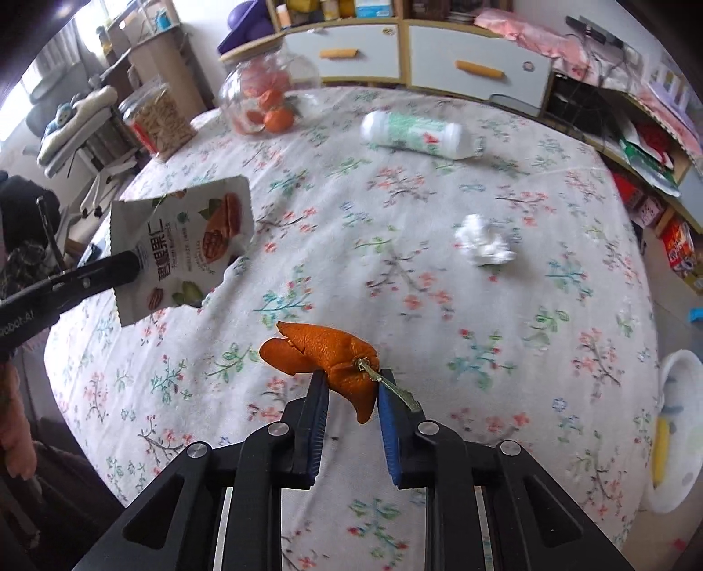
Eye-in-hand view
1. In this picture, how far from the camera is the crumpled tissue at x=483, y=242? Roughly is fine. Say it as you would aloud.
Sixteen centimetres
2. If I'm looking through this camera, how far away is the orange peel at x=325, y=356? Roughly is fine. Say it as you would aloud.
Twelve centimetres
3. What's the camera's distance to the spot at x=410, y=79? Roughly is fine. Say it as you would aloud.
Fifty-four centimetres
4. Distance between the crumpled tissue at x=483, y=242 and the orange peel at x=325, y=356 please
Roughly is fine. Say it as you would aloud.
Thirteen centimetres
